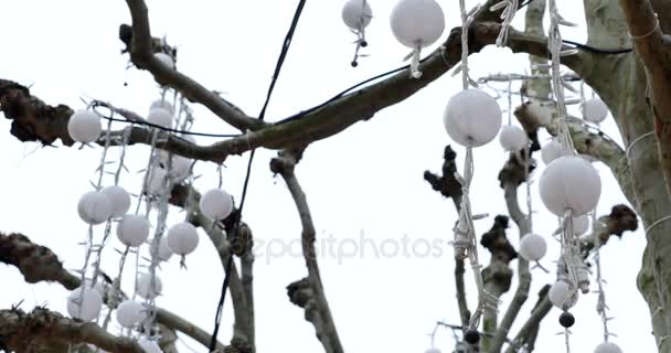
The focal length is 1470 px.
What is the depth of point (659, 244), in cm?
620.9
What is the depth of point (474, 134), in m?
5.07
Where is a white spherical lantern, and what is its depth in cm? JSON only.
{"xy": [570, 186], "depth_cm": 492.0}
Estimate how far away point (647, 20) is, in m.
5.53
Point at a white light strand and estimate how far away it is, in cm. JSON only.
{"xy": [470, 241], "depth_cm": 496.3}
